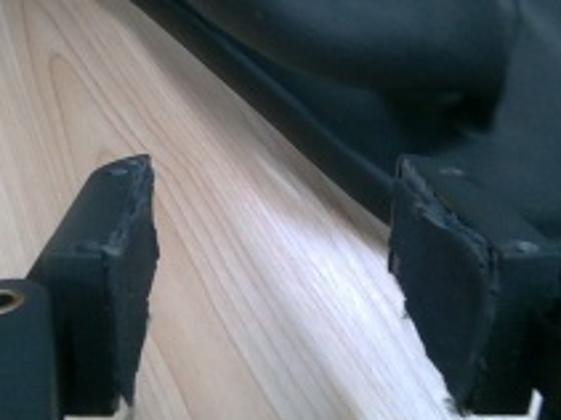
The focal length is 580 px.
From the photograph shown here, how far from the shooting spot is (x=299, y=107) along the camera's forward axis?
192mm

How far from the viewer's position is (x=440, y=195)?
3.54 inches

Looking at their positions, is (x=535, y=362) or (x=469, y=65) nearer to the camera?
(x=535, y=362)

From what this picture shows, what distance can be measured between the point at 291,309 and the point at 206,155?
62 millimetres

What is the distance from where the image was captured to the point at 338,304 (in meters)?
0.171

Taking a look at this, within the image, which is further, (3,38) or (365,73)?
(3,38)

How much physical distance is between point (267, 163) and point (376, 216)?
4.0cm

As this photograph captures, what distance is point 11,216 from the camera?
192mm

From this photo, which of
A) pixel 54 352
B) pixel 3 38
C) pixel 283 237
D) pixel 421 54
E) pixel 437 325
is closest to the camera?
pixel 54 352

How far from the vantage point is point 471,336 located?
8.0cm

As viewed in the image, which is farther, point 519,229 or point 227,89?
point 227,89

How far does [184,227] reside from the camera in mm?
186

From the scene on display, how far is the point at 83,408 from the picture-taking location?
0.252 feet

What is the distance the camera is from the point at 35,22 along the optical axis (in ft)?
0.786

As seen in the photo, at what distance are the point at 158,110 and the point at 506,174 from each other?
0.120m

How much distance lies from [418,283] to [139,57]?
6.58 inches

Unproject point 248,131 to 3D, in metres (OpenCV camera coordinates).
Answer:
(-0.011, -0.028, 0.203)

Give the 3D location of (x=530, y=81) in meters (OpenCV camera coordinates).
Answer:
(0.078, -0.041, 0.187)

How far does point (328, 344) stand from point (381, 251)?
33mm

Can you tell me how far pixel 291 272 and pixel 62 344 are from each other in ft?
0.352

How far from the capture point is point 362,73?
14.9 cm

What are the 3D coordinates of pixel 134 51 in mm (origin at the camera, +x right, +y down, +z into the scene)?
(-59, -64, 226)

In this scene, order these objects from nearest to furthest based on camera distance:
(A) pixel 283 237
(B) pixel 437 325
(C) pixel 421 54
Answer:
(B) pixel 437 325
(C) pixel 421 54
(A) pixel 283 237
